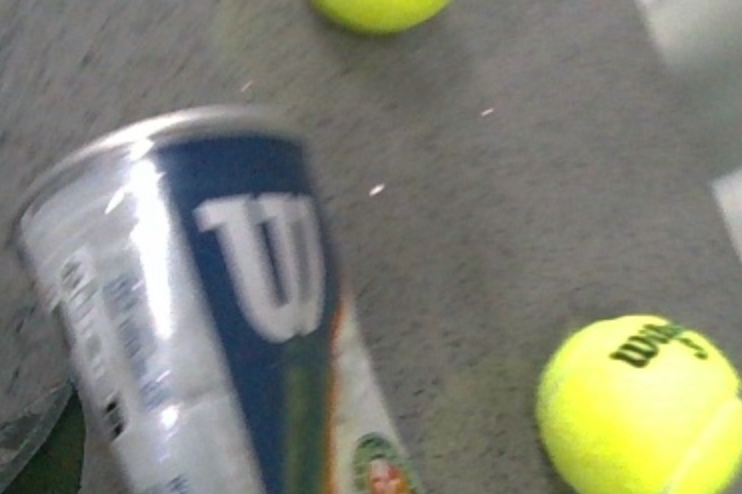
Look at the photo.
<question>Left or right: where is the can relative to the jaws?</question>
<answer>left</answer>
